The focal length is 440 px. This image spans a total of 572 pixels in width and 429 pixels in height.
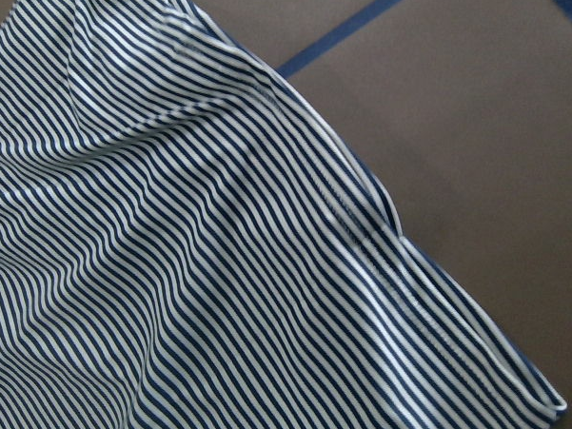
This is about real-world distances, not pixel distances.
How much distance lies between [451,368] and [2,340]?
0.290 metres

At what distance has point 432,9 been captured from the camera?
0.254 m

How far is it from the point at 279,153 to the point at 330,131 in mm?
33

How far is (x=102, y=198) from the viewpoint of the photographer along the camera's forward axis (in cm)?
28.7

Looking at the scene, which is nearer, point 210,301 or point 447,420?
point 447,420

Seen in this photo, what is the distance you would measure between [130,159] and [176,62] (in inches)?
2.69

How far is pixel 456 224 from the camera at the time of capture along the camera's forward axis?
0.781 feet

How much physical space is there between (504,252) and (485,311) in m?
0.032

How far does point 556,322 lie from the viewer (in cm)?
22.1

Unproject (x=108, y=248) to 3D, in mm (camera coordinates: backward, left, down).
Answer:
(-281, 113, 22)

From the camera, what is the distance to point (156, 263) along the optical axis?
0.276 metres

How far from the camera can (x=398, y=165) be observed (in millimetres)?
249

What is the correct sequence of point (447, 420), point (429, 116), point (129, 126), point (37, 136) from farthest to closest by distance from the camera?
point (37, 136) → point (129, 126) → point (429, 116) → point (447, 420)

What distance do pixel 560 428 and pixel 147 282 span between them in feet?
0.780

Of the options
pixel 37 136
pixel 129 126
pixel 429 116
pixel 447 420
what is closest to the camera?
pixel 447 420

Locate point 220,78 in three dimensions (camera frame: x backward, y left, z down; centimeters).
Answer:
(-26.9, 4.0, -8.3)

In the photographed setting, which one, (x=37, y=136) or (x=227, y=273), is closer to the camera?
(x=227, y=273)

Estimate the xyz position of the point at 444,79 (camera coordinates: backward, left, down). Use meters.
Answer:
(-0.248, -0.089, -0.076)

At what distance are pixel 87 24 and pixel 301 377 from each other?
0.897 feet

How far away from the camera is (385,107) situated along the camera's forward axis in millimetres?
255

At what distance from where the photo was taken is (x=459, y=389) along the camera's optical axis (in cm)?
22.7

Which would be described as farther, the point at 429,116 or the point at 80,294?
the point at 80,294

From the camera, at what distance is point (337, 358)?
0.790 feet
